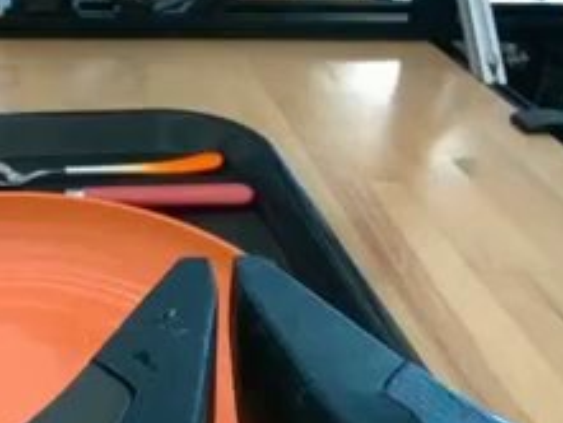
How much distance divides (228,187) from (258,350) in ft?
1.279

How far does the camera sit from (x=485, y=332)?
1.314 ft

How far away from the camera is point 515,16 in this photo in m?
0.839

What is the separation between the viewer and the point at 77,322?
35.5 centimetres

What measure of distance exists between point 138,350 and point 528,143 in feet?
1.838

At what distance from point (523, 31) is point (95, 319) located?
597mm

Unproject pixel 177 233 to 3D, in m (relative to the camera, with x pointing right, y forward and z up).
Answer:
(-0.049, 0.377, -0.010)

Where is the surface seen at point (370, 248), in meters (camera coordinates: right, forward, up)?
(0.045, 0.455, -0.019)

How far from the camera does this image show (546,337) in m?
0.403

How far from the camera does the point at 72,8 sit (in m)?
0.708

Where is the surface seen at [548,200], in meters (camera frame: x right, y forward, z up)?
(0.158, 0.529, 0.008)

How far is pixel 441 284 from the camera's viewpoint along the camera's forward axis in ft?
1.422

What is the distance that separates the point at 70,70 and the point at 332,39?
0.260m

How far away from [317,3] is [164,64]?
0.693 feet

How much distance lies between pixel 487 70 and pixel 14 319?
1.621 ft

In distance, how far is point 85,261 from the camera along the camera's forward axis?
1.248 ft

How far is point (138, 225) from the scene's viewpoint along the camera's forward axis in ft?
1.255

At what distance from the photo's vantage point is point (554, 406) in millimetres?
362
